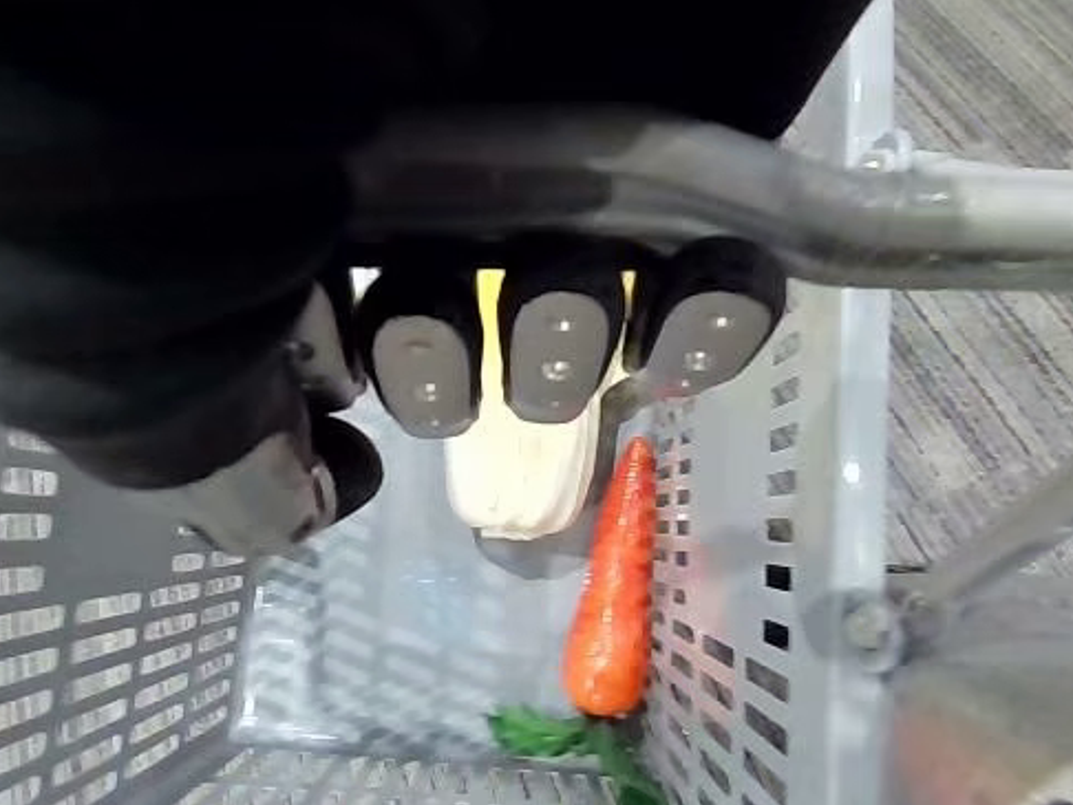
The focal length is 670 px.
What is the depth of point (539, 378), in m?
0.09
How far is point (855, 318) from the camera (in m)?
0.16
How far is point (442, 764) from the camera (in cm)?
32.1
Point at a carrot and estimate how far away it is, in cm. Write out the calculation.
Location: (610, 638)
Edges: (597, 716), (643, 437)
Apparent span = sqrt((643 - 597)^2 + (716 - 437)^2) = 283 px
Real span: about 14.4 cm
Depth = focal length * real span / apparent span = 670 * 14.4 / 283 = 34.1 cm
